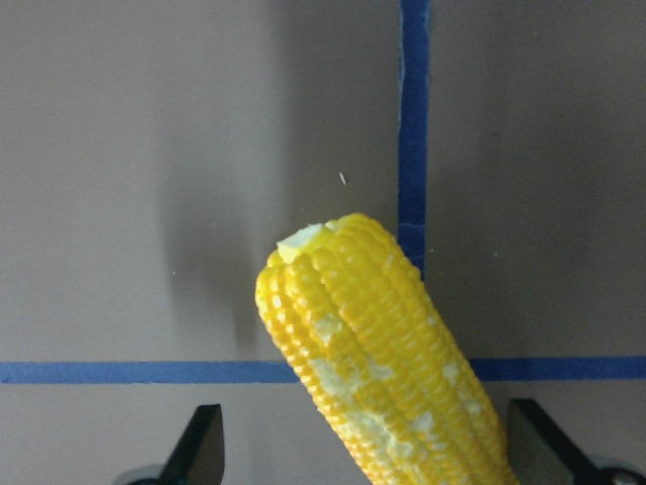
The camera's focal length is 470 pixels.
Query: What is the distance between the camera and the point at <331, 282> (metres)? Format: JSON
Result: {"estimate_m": 0.127}
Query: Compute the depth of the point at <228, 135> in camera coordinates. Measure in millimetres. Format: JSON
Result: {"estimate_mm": 168}
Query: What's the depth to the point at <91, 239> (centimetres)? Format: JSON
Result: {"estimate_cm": 18.1}
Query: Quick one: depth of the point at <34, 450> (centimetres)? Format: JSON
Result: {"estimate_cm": 20.6}
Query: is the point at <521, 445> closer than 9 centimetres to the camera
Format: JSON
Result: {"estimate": false}
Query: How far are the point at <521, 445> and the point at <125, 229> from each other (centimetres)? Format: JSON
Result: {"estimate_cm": 15.4}
